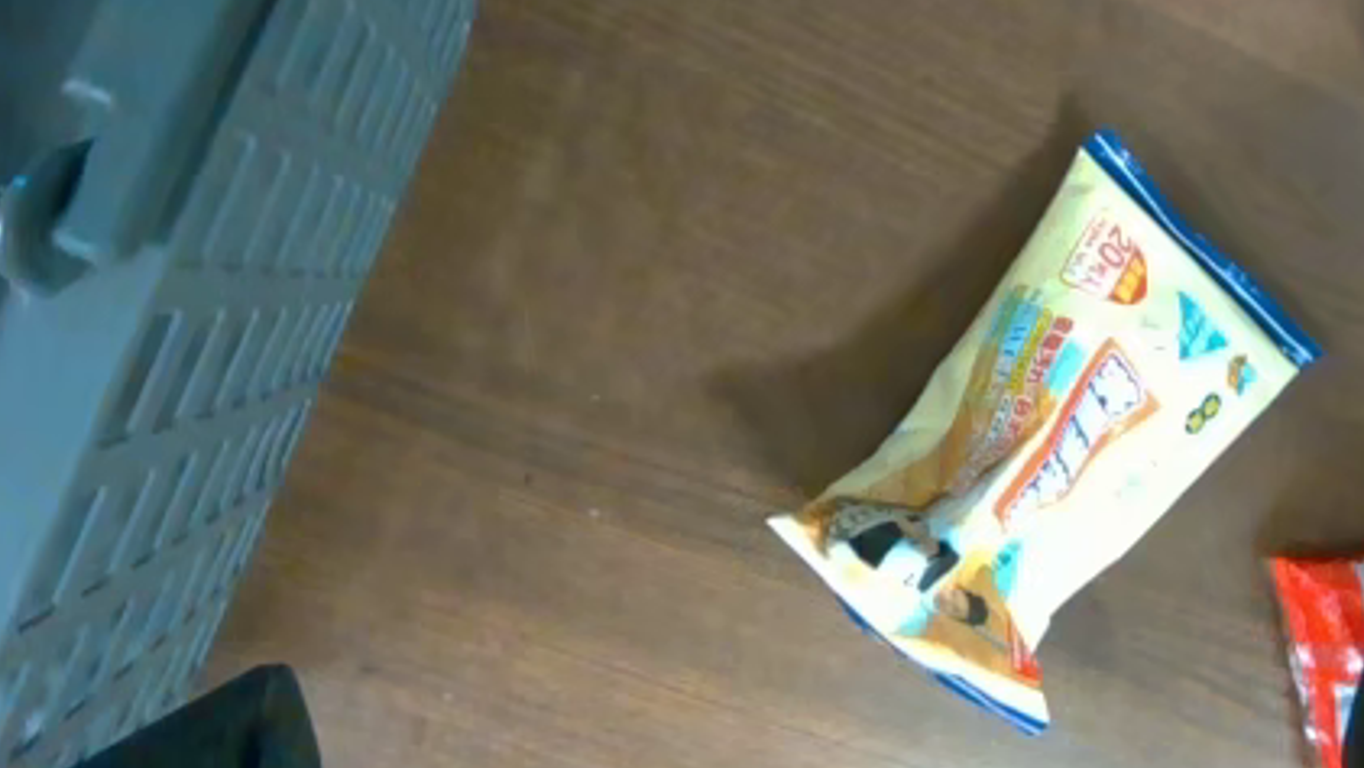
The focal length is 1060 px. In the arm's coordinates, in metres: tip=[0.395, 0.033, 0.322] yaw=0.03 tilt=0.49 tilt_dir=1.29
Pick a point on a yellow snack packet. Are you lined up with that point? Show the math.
Yellow snack packet: pixel (1129, 354)
Going straight down, the gripper lands at: (706, 437)
Gap right in the picture ≈ 0.163 m
Gap up in the picture ≈ 0.034 m
Picture right, in the arm's axes = (cos(yaw), sin(yaw)) = (cos(0.03), sin(0.03)) = (1.000, 0.030)
Picture up, in the arm's axes = (-sin(yaw), cos(yaw)) = (-0.030, 1.000)
Move = gap right × picture right + gap up × picture up = 0.163 × (1.000, 0.030) + 0.034 × (-0.030, 1.000) = (0.162, 0.039) m
Goal = tip + move = (0.395, 0.033) + (0.162, 0.039) = (0.557, 0.072) m
Length of the move = √(0.162² + 0.039²) = 0.167 m
Lined up (within 0.02 m)? 0.167 ≥ 0.02, so no
